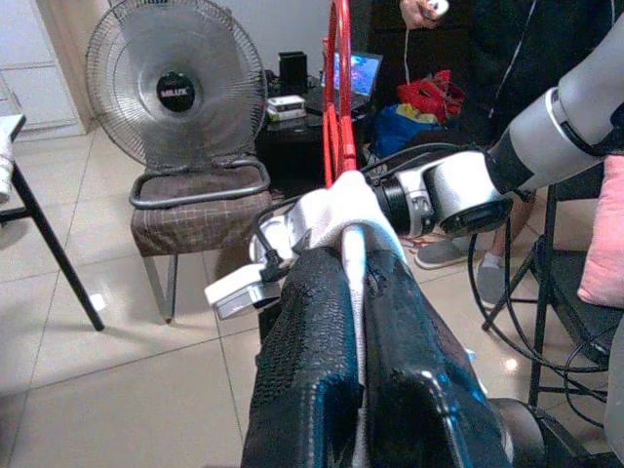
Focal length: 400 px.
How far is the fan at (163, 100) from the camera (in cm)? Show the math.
True size ≈ 44.6 cm
Endpoints: (94, 110), (265, 87)
Size in the image = √((265 - 94)² + (110 - 87)²) = 173 px
Distance = focal length · true size / size in the image = 400 · 44.6 / 173 = 103.1 cm
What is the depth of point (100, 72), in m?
0.974
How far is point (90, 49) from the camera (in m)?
0.948
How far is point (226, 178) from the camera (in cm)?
124.5
